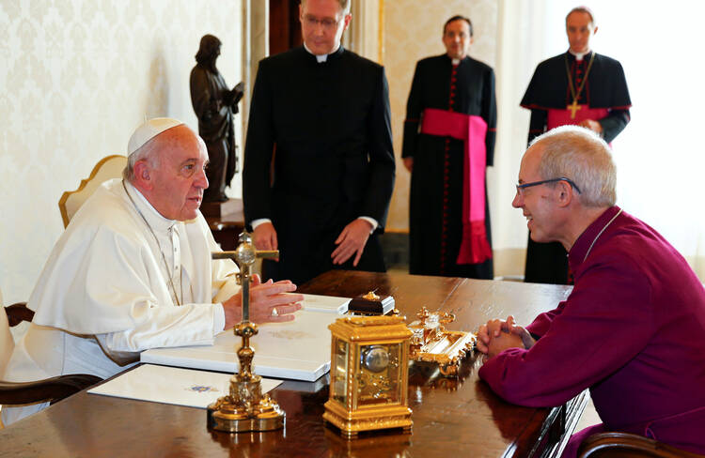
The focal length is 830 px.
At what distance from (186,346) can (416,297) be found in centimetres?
111

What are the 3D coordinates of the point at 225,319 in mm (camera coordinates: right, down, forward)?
(-352, 251, 2301)

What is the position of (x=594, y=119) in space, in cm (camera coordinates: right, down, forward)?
(183, -83, 631)

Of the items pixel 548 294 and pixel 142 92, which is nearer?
pixel 548 294

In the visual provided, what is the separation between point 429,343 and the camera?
224cm

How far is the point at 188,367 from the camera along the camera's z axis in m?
2.06

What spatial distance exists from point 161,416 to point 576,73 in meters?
5.41

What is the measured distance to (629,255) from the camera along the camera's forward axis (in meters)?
2.02

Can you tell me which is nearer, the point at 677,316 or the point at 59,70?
the point at 677,316

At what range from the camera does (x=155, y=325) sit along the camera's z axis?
2223 mm

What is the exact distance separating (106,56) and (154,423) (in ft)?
10.3

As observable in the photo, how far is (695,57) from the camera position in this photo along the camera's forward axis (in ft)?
25.0

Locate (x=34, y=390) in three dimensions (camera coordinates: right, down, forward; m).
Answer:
(-0.80, 0.41, 2.08)

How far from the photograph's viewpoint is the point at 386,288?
3.23 meters

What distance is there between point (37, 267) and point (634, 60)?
5.90 meters

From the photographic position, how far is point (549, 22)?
316 inches

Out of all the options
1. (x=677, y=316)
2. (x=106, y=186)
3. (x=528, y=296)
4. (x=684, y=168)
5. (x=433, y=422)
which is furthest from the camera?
(x=684, y=168)

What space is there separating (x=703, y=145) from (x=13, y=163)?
618cm

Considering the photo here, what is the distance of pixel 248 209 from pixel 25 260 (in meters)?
1.05

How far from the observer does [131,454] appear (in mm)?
1481

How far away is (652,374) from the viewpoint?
2.06m

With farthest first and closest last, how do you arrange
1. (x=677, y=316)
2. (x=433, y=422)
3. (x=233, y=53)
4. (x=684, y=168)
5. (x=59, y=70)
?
(x=684, y=168)
(x=233, y=53)
(x=59, y=70)
(x=677, y=316)
(x=433, y=422)

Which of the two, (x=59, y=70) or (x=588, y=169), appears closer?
(x=588, y=169)
